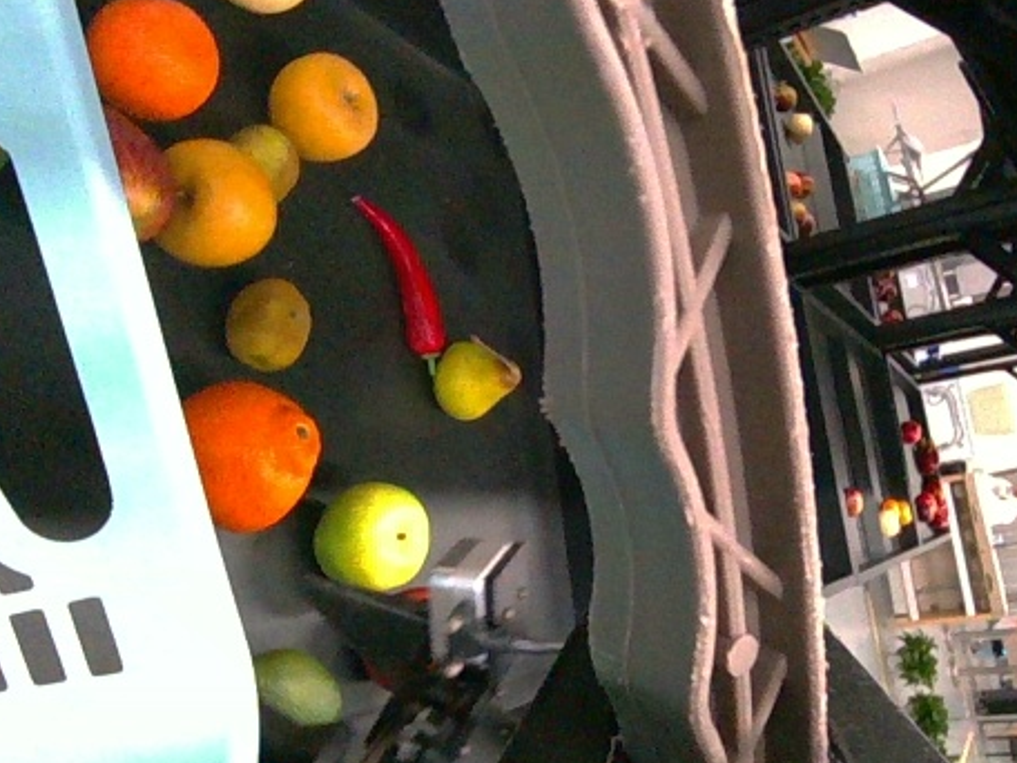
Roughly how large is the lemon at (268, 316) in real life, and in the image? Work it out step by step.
Real size ≈ 6.3 cm
Endpoints: (268, 279), (268, 371)
Apparent size = 371 - 279 = 92 px
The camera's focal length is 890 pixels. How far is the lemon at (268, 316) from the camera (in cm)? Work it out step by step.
Distance from the camera = focal length * real size / apparent size = 890 * 6.3 / 92 = 60.9 cm
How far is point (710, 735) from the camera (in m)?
0.064
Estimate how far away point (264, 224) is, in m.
0.584
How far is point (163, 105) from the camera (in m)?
0.557
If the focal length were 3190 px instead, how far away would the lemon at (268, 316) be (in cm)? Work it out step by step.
Distance from the camera = focal length * real size / apparent size = 3190 * 6.3 / 92 = 218.4 cm
